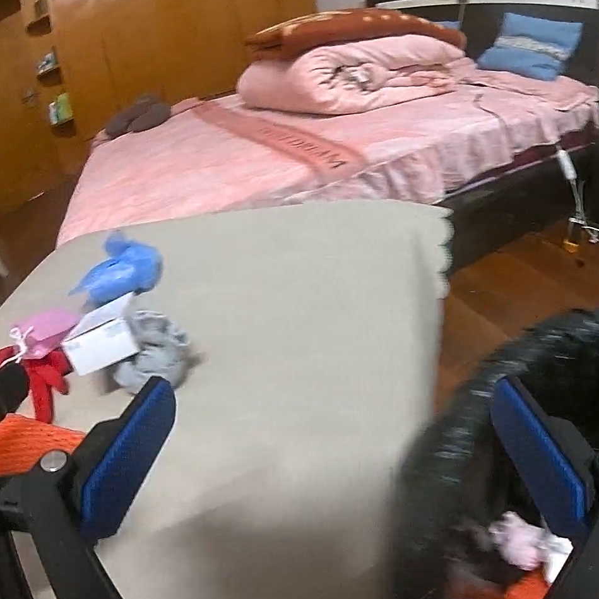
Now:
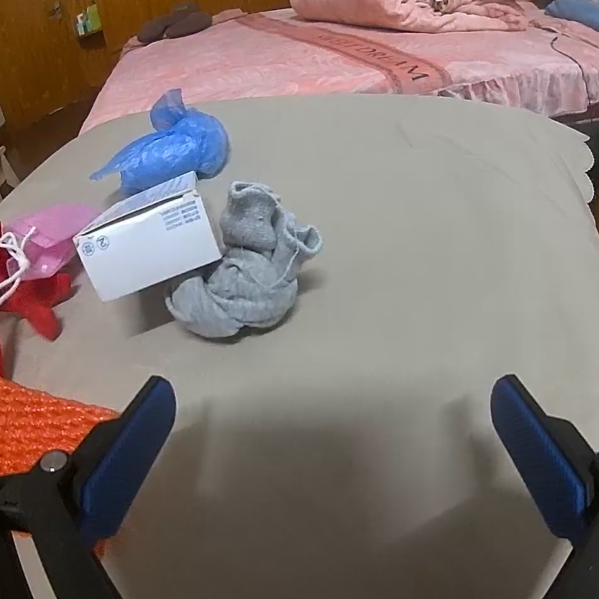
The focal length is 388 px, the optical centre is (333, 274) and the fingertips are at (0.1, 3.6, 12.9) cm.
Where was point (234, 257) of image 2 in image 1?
[146, 349]
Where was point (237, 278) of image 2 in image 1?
[148, 361]
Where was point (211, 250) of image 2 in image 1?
[131, 348]
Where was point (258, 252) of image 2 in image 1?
[157, 347]
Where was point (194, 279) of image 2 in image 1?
[127, 362]
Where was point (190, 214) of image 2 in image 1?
[120, 329]
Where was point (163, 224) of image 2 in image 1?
[106, 335]
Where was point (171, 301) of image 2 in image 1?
[116, 375]
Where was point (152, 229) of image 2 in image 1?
[101, 337]
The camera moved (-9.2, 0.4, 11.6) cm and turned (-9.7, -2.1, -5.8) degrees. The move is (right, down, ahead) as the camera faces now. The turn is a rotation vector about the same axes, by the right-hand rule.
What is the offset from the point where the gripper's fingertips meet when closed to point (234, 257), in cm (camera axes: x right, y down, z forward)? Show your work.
Same point in image 1: (146, 349)
Lens distortion: too large to triangulate
Depth by eye ≈ 15.3 cm
Right of the camera = (x - centre x) × depth / focal length = (234 - 333) × 15.3 / 388 = -3.9 cm
Down from the camera = (y - centre y) × depth / focal length = (257 - 274) × 15.3 / 388 = -0.7 cm
Offset = (right, down, depth) - fingertips = (-3.9, -0.7, 15.3) - (0.1, 3.6, 12.9) = (-4.0, -4.3, 2.4) cm
Between the fingers? no
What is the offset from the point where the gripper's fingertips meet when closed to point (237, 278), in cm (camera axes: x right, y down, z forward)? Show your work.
Same point in image 1: (148, 361)
Lens distortion: too large to triangulate
Depth by eye ≈ 15.2 cm
Right of the camera = (x - centre x) × depth / focal length = (237 - 333) × 15.2 / 388 = -3.8 cm
Down from the camera = (y - centre y) × depth / focal length = (278 - 274) × 15.2 / 388 = 0.2 cm
Offset = (right, down, depth) - fingertips = (-3.8, 0.2, 15.2) - (0.1, 3.6, 12.9) = (-3.9, -3.4, 2.3) cm
Between the fingers? no
